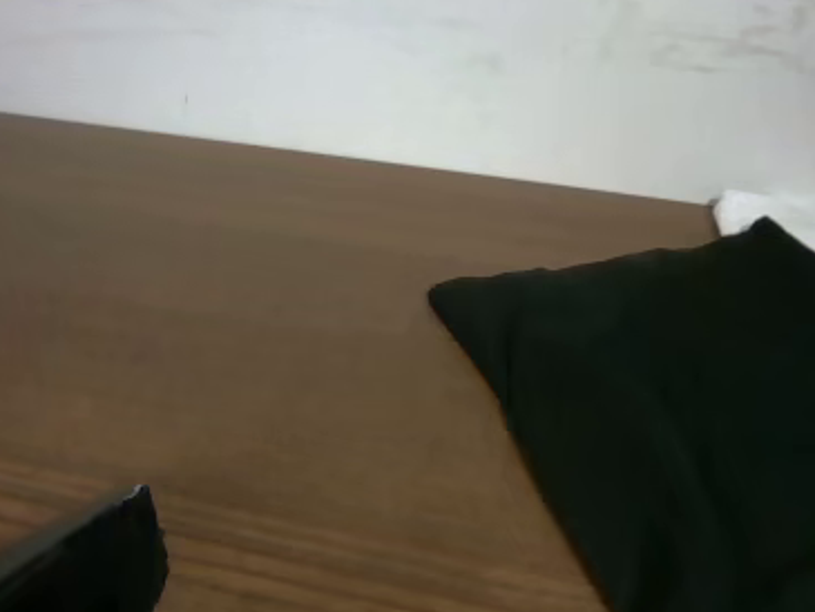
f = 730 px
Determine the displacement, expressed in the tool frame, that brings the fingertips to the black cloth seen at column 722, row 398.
Move 117 mm to the right, 158 mm down and 250 mm forward.
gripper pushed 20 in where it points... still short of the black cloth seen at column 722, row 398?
nope
